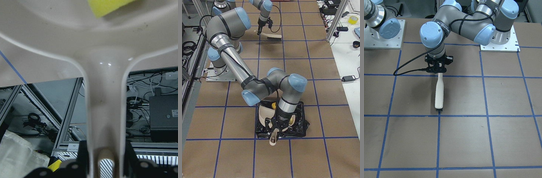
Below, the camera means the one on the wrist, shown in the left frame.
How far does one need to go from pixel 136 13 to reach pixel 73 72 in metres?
0.351

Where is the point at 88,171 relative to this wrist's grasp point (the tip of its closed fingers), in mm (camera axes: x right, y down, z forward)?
(-16, 8, -22)

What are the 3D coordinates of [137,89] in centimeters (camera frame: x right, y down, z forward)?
(42.5, 0.8, 149.3)

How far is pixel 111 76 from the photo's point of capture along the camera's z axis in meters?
0.142

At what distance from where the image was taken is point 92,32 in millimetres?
180

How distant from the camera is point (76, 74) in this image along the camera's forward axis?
0.511 m

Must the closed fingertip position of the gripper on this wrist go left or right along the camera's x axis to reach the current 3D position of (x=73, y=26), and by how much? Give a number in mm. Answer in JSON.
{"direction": "left", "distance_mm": 31}

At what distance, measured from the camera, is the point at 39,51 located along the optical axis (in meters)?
0.136

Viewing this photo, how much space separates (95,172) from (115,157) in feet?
0.066

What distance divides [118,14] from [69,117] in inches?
44.38

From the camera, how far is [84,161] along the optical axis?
12.2 centimetres

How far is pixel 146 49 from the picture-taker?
142 millimetres

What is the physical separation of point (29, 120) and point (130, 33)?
2.272 m

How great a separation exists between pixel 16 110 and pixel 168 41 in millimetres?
2208

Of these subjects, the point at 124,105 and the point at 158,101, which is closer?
the point at 124,105

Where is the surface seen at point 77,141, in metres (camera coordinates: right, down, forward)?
(-0.069, 0.325, 1.057)

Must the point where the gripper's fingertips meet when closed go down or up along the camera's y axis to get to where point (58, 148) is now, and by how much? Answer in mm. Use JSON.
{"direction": "down", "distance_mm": 307}

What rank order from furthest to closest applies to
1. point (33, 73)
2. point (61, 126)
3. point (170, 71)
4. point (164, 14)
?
1. point (170, 71)
2. point (61, 126)
3. point (33, 73)
4. point (164, 14)

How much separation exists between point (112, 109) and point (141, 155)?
854mm

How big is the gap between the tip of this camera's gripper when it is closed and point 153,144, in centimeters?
82.7

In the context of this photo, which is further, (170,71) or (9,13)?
(170,71)

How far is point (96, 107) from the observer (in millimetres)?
145

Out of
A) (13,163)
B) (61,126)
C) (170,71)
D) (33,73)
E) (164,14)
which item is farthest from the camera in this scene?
(13,163)

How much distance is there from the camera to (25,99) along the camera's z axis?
1.912 meters

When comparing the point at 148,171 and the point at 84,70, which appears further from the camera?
the point at 84,70

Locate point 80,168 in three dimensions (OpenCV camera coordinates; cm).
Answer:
(-0.5, 5.1, 11.0)

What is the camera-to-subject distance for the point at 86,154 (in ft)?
0.438
